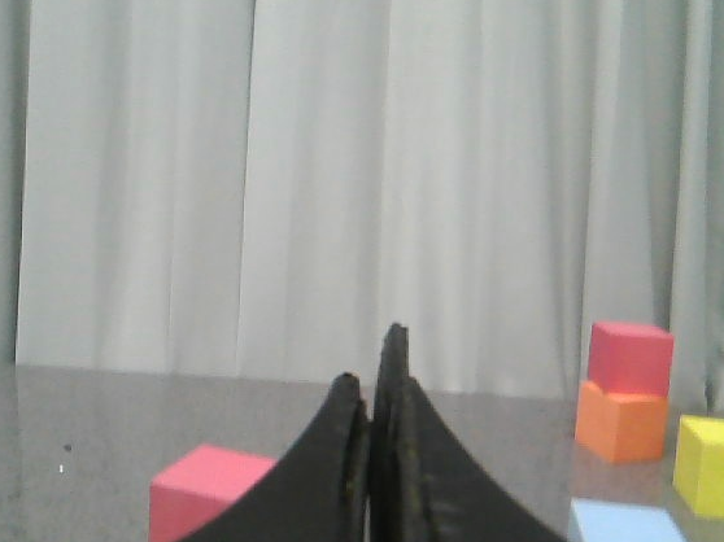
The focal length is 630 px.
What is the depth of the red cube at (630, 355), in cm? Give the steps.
Actual size ≈ 7.2 cm
Opposite edges: (628, 392), (633, 322)
Size in pixels = √((633 - 628)² + (392 - 322)²) = 70 px
Depth = focal length × actual size / size in pixels = 630 × 7.2 / 70 = 64.8 cm
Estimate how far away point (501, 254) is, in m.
0.796
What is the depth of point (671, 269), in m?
0.799
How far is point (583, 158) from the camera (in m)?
0.790
